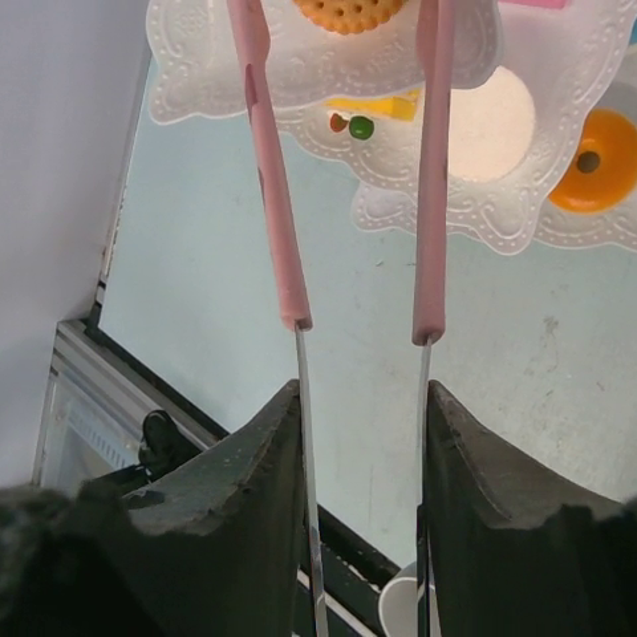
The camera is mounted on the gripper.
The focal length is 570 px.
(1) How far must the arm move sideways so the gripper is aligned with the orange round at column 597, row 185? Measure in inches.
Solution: right by 5.9 in
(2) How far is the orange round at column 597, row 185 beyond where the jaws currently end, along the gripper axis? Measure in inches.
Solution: about 8.5 in
